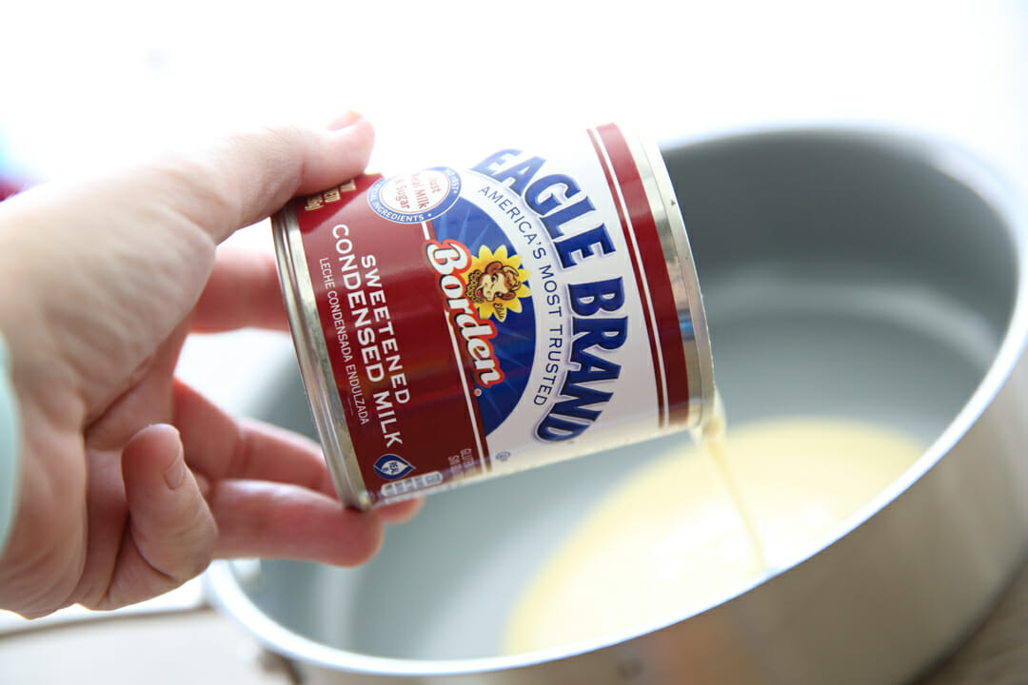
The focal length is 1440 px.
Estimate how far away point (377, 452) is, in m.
0.30
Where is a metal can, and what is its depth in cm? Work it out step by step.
Pixel: (495, 312)
Edges: (297, 356), (695, 269)
Apparent size = √((695 − 297)² + (356 − 269)²) = 407 px
Real size ≈ 8.3 cm
Distance from the camera = focal length × real size / apparent size = 1440 × 8.3 / 407 = 29.4 cm
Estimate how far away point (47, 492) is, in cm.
27.1
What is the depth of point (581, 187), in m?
0.30
